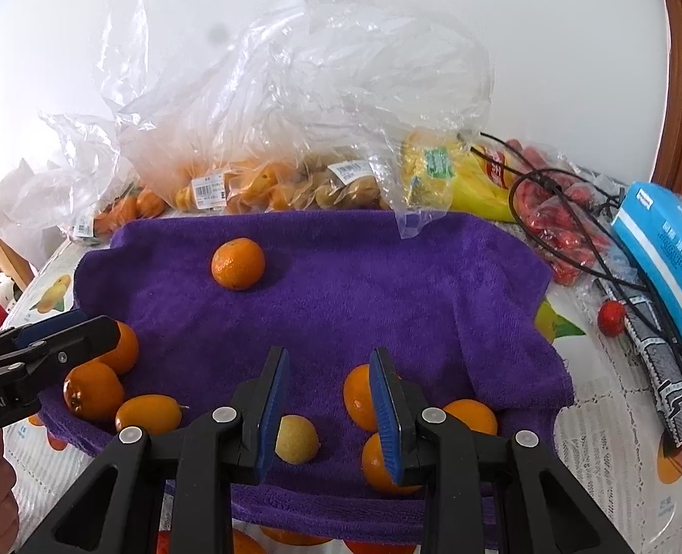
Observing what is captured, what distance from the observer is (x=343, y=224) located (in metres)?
0.245

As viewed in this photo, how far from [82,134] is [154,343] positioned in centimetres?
22.4

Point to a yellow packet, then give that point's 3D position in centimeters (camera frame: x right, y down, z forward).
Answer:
(435,168), at (8.6, -9.7, 26.1)

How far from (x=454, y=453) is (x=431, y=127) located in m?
0.212

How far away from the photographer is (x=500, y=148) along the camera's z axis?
306 mm

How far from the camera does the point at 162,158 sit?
0.256m

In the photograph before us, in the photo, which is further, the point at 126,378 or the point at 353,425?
the point at 126,378

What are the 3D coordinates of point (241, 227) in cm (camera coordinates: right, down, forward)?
(-8.5, -4.3, 25.7)

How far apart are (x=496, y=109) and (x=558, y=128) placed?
0.097 m

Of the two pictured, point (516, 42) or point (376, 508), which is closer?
point (376, 508)

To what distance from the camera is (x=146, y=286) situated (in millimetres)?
249

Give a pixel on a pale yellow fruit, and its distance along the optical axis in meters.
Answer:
[298,439], 0.132 meters

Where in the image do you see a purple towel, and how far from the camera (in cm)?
(374, 285), 22.7 cm

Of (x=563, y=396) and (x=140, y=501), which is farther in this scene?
(x=563, y=396)

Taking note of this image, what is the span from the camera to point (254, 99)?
221mm

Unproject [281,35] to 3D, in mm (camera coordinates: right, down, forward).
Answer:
(-38, -163, 162)

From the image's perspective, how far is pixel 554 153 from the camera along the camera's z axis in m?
0.286

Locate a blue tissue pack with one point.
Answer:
[675,255]

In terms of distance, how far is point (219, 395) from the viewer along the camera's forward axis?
0.562ft

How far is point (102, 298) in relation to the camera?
0.218 metres

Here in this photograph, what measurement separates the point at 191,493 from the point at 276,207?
28.3cm
